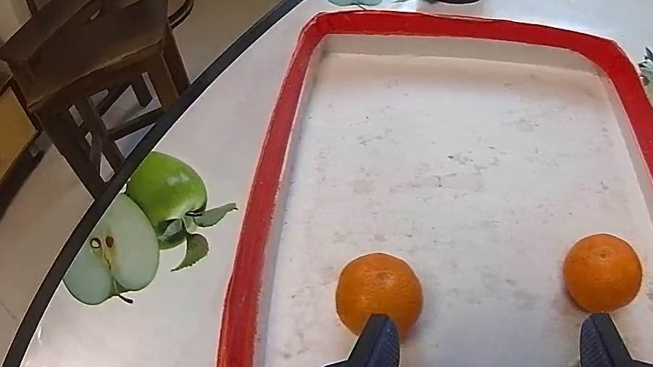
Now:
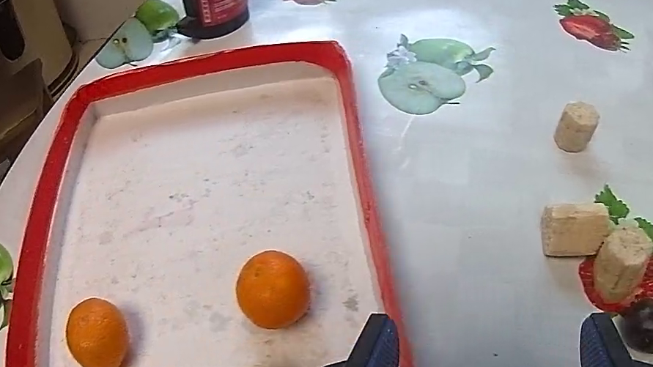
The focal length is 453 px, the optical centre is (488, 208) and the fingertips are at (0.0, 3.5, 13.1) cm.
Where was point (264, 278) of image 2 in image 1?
[614, 261]
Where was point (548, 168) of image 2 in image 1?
out of view
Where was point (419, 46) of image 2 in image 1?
out of view
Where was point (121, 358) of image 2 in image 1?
[409, 329]
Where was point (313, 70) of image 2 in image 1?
[583, 63]
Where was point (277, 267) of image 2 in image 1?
[624, 251]
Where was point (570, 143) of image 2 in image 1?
out of view
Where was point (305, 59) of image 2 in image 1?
[578, 50]
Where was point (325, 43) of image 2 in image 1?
[603, 40]
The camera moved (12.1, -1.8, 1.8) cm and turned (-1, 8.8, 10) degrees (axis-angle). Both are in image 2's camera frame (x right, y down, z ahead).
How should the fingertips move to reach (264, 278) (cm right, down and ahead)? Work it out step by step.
In image 1: (614, 261)
Lens distortion: too large to triangulate
Depth ~ 17.4 cm
Right of the camera ~ -9.5 cm
Down from the camera ~ 3.0 cm
From the fingertips = (right, down, depth) - fingertips = (-9.5, 3.0, 17.4) - (0.0, 3.5, 13.1) = (-9.5, -0.5, 4.3) cm
If I closed now, would that point be between the fingertips? no
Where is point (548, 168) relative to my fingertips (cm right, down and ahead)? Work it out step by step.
In image 1: out of view, so can't triangulate
Depth ~ 28.1 cm
Right of the camera = (x - centre x) * depth / focal length = (548 - 488) * 28.1 / 453 = 3.7 cm
Down from the camera = (y - centre y) * depth / focal length = (168 - 208) * 28.1 / 453 = -2.5 cm
From the fingertips = (right, down, depth) - fingertips = (3.7, -2.5, 28.1) - (0.0, 3.5, 13.1) = (3.7, -6.0, 15.0) cm
If I closed now, would that point be between the fingertips? no
